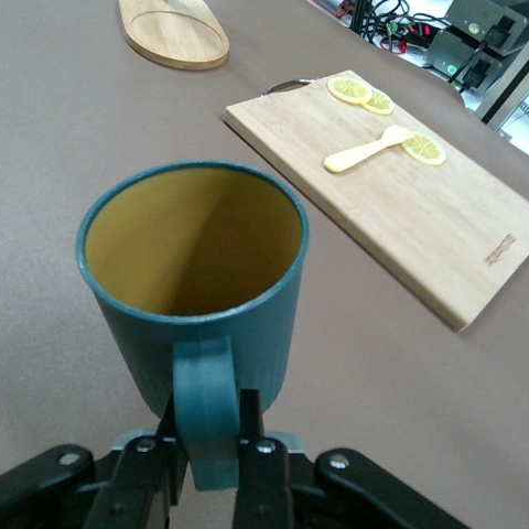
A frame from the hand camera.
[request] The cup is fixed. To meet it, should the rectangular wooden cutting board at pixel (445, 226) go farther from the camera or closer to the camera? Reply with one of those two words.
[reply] closer
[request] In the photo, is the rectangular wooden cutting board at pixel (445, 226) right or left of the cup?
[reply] right
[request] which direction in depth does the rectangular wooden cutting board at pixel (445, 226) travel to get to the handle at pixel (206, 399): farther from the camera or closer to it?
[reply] closer
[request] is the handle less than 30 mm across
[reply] yes
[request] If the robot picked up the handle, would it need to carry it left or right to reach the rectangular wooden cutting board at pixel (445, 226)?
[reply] right
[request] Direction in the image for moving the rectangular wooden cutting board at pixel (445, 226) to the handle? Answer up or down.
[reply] down
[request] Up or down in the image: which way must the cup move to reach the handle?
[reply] down
